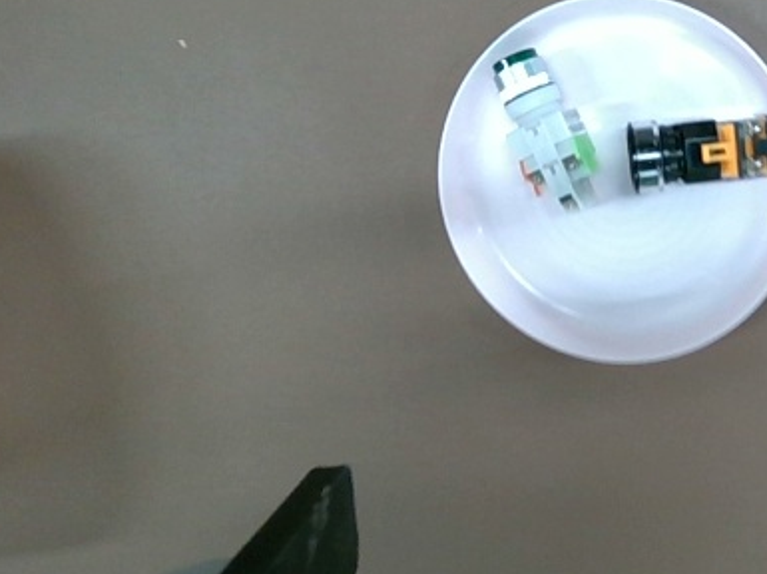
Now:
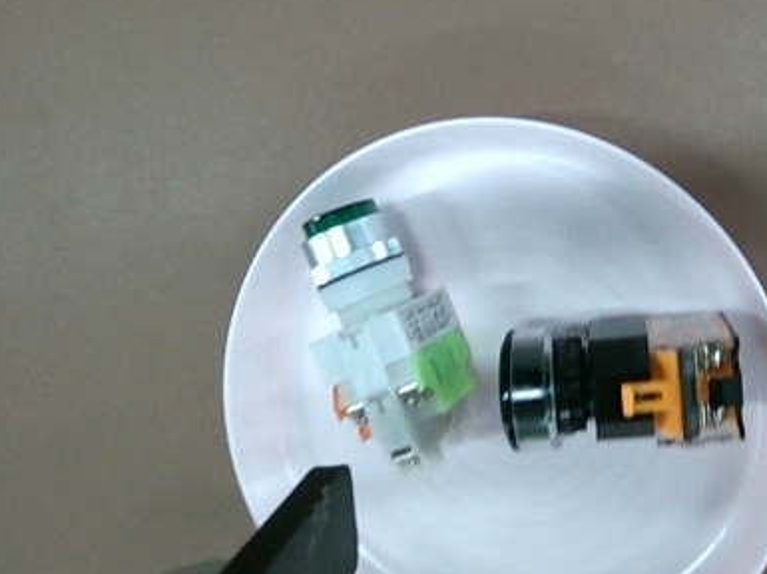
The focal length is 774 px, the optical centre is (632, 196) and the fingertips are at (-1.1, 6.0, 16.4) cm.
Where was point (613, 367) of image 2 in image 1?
[696, 137]
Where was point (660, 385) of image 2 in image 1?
[724, 145]
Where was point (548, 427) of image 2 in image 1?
[658, 176]
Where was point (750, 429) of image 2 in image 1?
out of view
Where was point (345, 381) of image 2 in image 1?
[529, 156]
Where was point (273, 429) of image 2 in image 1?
[466, 204]
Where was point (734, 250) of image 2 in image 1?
out of view
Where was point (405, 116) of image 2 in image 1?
out of view
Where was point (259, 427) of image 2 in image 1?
[458, 202]
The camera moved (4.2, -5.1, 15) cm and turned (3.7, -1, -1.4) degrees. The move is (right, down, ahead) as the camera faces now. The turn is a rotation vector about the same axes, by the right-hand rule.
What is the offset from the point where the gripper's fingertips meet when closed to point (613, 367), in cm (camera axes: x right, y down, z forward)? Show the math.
Same point in image 1: (696, 137)
Lens distortion: small
Corrected for the turn = (696, 137) rotated by (-3.7, 1, 1.4) degrees = (710, 189)
Shift in y = 189 - 367 = -178 px
Pixels from centre = 189 - 196 = -7 px
Depth = (focal length · move down - pixels from centre · move ahead) / shift = (774 · (-5.1) - (-7) · 15) / (-178) = (-3947.4 - (-105)) / (-178) = -3842.4 / (-178) = 21.6 cm
Right of the camera = (x - centre x) · depth / focal length = (613 - 632) · 21.6 / 774 = -0.5 cm
Down from the camera = (y - centre y) · depth / focal length = (367 - 196) · 21.6 / 774 = 4.8 cm
From the fingertips = (right, down, depth) - fingertips = (-0.5, 4.8, 21.6) - (-1.1, 6.0, 16.4) = (0.6, -1.2, 5.2) cm
Is that point where the fingertips would close? no
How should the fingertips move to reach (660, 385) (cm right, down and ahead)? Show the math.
Same point in image 1: (724, 145)
Lens distortion: small
Corrected for the turn = (724, 145) rotated by (-3.7, 1, 1.4) degrees = (738, 197)
Shift in y = 197 - 385 = -188 px
Pixels from centre = 197 - 196 = 1 px
Depth = (focal length · move down - pixels from centre · move ahead) / shift = (774 · (-5.1) - 1 · 15) / (-188) = (-3947.4 - 15) / (-188) = -3962.4 / (-188) = 21.1 cm
Right of the camera = (x - centre x) · depth / focal length = (660 - 632) · 21.1 / 774 = 0.8 cm
Down from the camera = (y - centre y) · depth / focal length = (385 - 196) · 21.1 / 774 = 5.2 cm
From the fingertips = (right, down, depth) - fingertips = (0.8, 5.2, 21.1) - (-1.1, 6.0, 16.4) = (1.9, -0.8, 4.7) cm
Is that point where the fingertips would close? no
